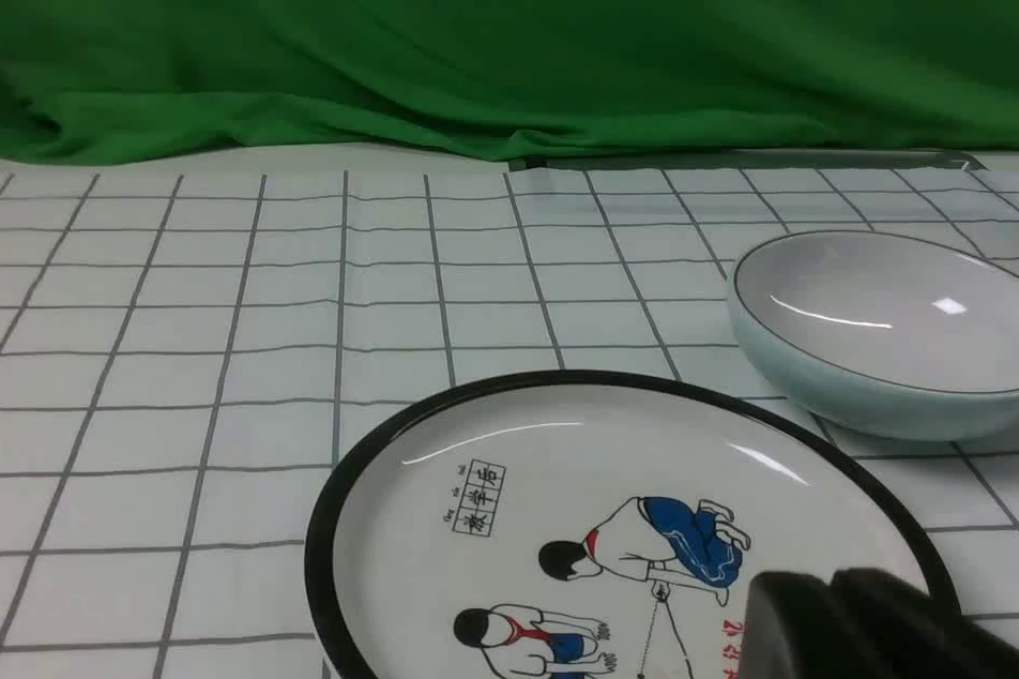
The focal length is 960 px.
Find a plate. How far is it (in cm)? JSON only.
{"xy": [549, 523], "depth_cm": 32.0}
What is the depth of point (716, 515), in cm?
32.5
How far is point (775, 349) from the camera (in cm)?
35.0
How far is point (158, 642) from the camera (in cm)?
28.2
